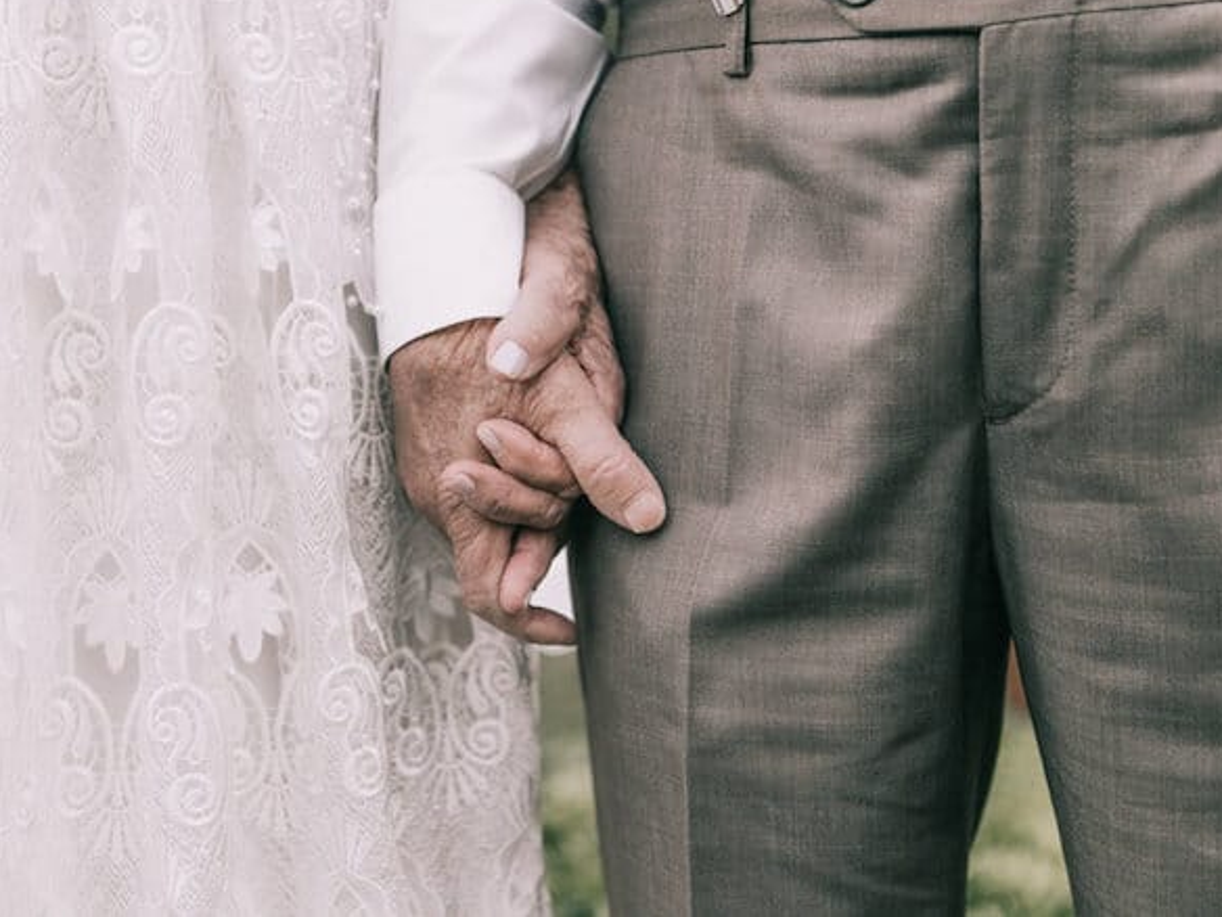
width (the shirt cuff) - 3.0 in
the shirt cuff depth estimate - 46.5 in
